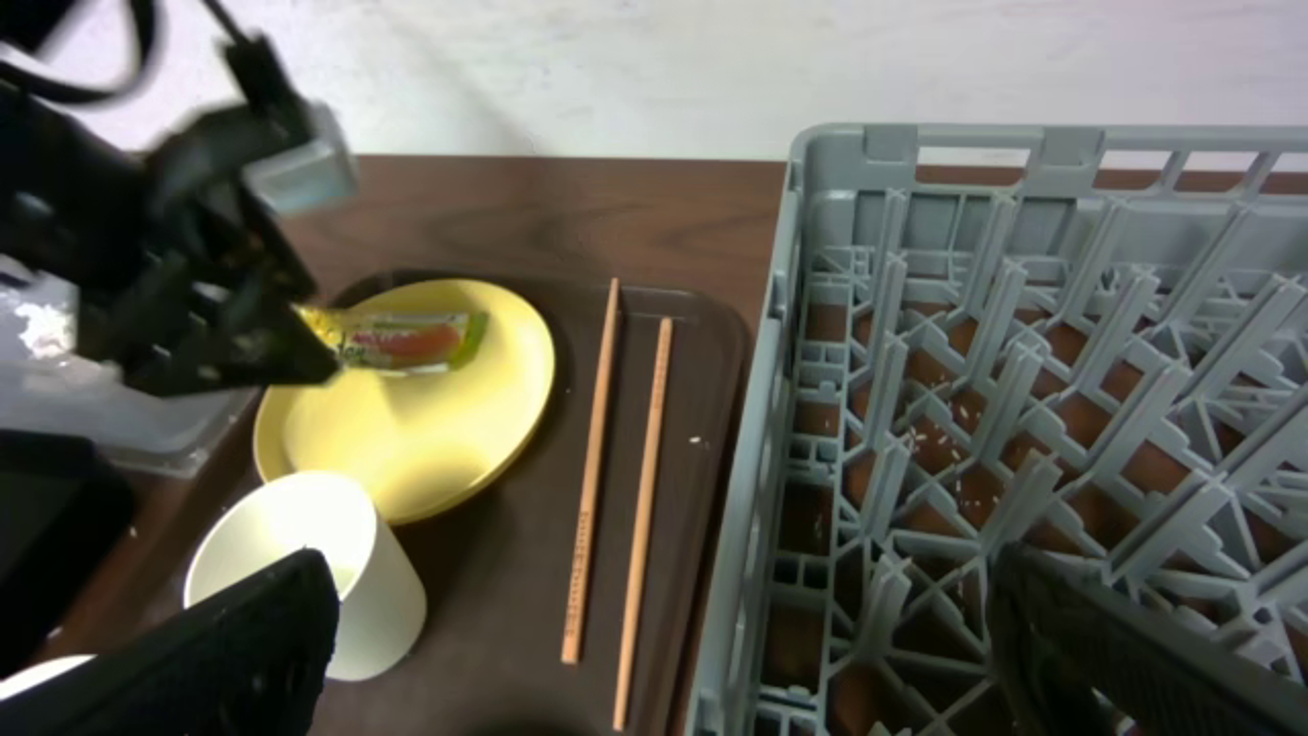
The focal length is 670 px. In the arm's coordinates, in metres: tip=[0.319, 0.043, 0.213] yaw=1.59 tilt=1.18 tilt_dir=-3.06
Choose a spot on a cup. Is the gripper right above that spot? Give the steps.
Cup: at (311, 510)
Where the gripper would land: below the picture
Offset right in the picture ≈ -0.169 m
Offset up in the picture ≈ 0.106 m
Picture right, in the arm's axes = (cos(yaw), sin(yaw)) = (cos(1.59), sin(1.59)) = (-0.019, 1.000)
Picture up, in the arm's axes = (-sin(yaw), cos(yaw)) = (-1.000, -0.019)
Move = offset right * picture right + offset up * picture up = -0.169 * (-0.019, 1.000) + 0.106 * (-1.000, -0.019) = (-0.103, -0.171) m
Target = tip + move = (0.319, 0.043) + (-0.103, -0.171) = (0.216, -0.128) m
Length of the move = sqrt((-0.103)^2 + (-0.171)^2) = 0.200 m
Lined up (within 0.02 m)? 0.200 >= 0.02, so no
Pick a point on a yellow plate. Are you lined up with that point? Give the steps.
Yellow plate: at (419, 432)
Where the gripper would land: below the picture
Offset right in the picture ≈ -0.172 m
Offset up in the picture ≈ 0.200 m
Picture right, in the arm's axes = (cos(yaw), sin(yaw)) = (cos(1.59), sin(1.59)) = (-0.019, 1.000)
Picture up, in the arm's axes = (-sin(yaw), cos(yaw)) = (-1.000, -0.019)
Move = offset right * picture right + offset up * picture up = -0.172 * (-0.019, 1.000) + 0.200 * (-1.000, -0.019) = (-0.197, -0.176) m
Target = tip + move = (0.319, 0.043) + (-0.197, -0.176) = (0.122, -0.133) m
Length of the move = sqrt((-0.197)^2 + (-0.176)^2) = 0.264 m
Lined up (within 0.02 m)? 0.264 >= 0.02, so no
